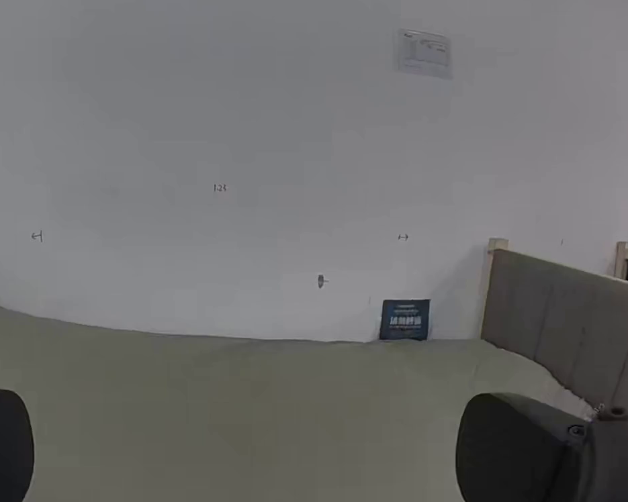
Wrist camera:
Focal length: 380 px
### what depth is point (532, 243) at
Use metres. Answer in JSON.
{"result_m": 1.371}

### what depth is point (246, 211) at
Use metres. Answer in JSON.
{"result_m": 1.170}

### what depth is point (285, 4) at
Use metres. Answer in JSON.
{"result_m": 1.082}

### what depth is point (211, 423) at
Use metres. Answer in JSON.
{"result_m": 0.682}

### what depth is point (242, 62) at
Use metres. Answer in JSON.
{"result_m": 1.093}

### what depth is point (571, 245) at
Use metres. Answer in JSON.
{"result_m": 1.414}

